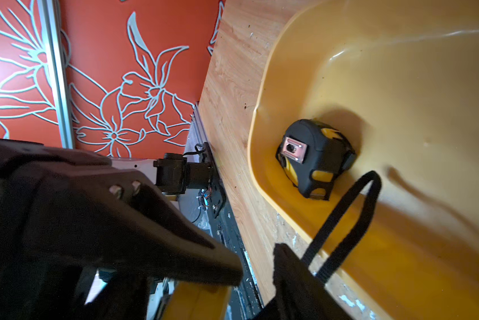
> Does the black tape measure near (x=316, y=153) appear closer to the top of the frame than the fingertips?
Yes
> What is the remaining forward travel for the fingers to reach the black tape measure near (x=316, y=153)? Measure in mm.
Around 87 mm
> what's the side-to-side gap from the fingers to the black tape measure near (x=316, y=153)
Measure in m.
Right: 0.087 m
